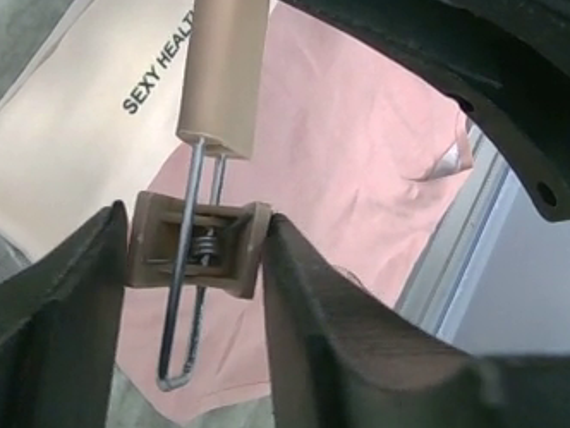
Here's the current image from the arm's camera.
the waistband at <78, 116> vs the wooden clip at <200, 244> closest	the wooden clip
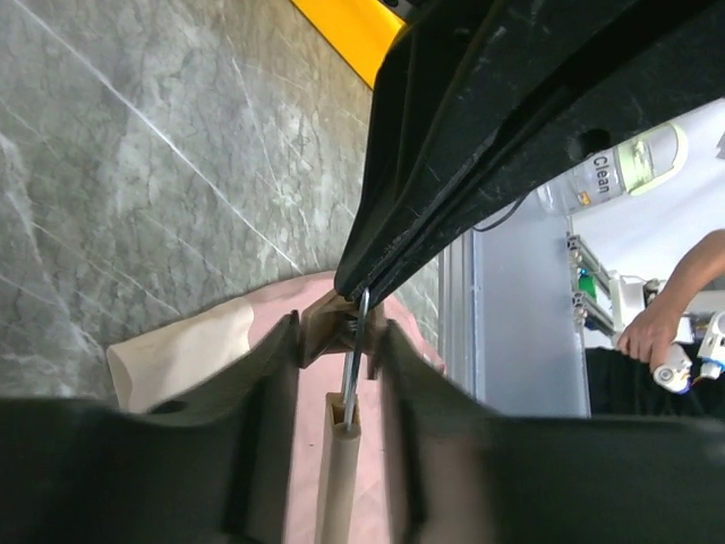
the spot at pixel <354, 105> vs the cream waistband at <182, 357> closest	the cream waistband at <182, 357>
